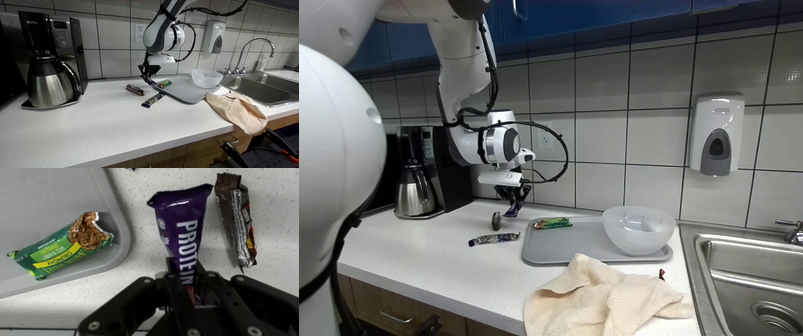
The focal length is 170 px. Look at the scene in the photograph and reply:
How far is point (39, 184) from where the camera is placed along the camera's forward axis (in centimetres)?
17.6

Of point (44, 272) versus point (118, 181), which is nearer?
point (118, 181)

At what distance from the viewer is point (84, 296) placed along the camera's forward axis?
282 mm

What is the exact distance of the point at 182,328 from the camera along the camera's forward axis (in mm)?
72

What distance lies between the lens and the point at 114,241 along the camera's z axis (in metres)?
0.220

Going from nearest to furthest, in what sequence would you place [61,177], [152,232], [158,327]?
[158,327] < [61,177] < [152,232]

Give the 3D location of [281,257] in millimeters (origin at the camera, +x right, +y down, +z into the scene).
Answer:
(194, 11, 254)

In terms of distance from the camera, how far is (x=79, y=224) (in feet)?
0.602

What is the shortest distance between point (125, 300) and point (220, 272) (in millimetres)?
208

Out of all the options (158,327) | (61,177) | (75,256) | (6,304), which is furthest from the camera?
(6,304)

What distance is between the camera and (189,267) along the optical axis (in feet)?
0.460

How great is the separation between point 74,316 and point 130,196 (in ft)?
0.811

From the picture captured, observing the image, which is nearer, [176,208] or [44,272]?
[176,208]

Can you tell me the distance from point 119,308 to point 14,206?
7.11 inches

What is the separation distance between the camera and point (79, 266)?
0.753 ft

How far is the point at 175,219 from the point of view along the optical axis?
0.365 feet

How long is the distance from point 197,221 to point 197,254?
0.031 meters

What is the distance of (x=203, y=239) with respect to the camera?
22.9 centimetres

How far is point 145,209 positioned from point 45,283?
0.171m

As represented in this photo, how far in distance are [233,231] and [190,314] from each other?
14.5 centimetres

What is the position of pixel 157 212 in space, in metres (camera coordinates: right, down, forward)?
(0.005, -0.025, 0.115)

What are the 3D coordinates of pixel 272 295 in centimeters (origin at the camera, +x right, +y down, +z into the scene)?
(7.2, 2.7, 10.1)
